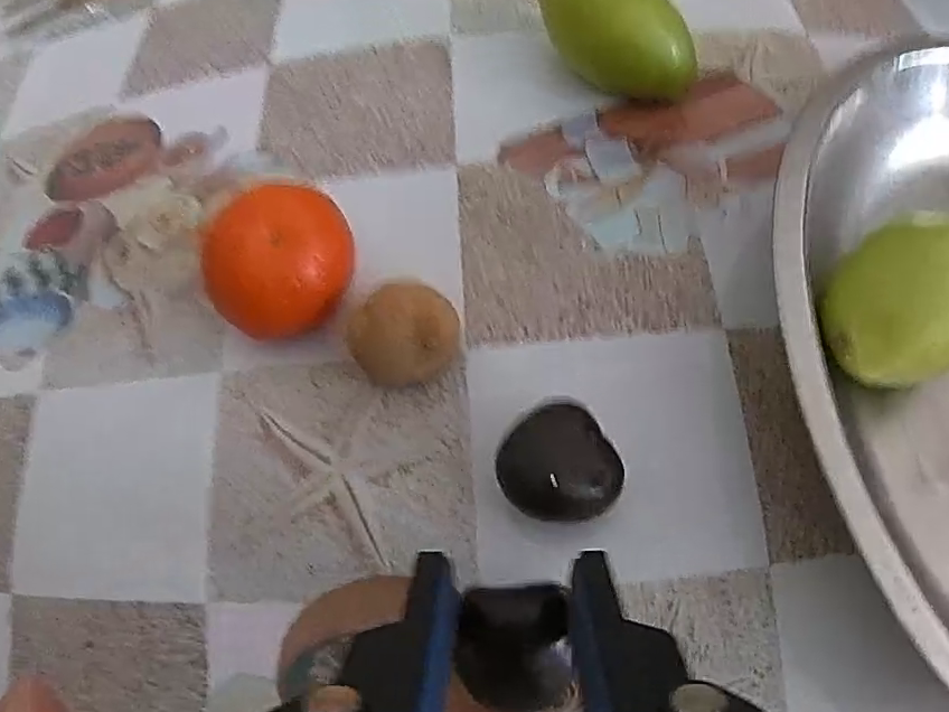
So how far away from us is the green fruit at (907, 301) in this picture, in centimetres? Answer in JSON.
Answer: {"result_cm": 13.8}
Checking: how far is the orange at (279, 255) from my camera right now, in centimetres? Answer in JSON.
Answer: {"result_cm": 15.4}
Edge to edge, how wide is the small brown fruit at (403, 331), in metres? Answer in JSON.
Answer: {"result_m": 0.025}
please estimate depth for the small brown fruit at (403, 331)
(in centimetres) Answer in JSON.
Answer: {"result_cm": 15.6}
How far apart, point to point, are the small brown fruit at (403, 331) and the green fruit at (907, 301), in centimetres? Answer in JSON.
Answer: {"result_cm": 11.8}
